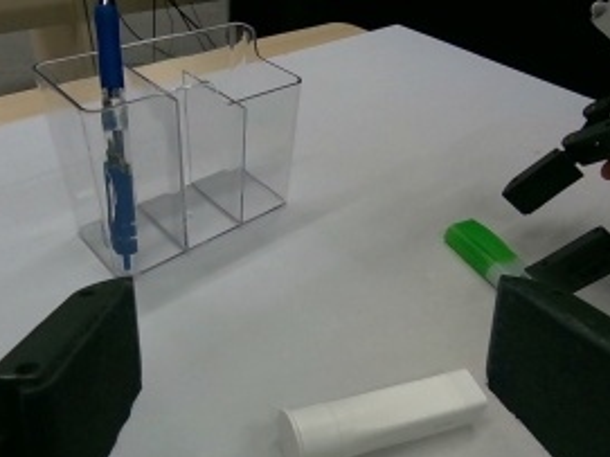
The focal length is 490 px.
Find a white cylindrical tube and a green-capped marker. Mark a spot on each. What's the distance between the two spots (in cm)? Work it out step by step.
White cylindrical tube: at (332, 431), depth ~ 19.2 cm
Green-capped marker: at (473, 242), depth ~ 29.9 cm
Offset in the image plane ~ 12.8 cm
Depth offset = 29.9 - 19.2 = 10.7 cm
Total distance = sqrt(offset in the image plane**2 + depth offset**2) = sqrt(12.8**2 + 10.7**2) = 16.7 cm
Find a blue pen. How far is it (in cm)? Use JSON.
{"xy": [120, 178], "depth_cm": 23.0}
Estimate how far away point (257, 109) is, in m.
0.26
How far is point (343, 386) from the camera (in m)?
0.23
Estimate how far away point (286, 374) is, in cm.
23.6
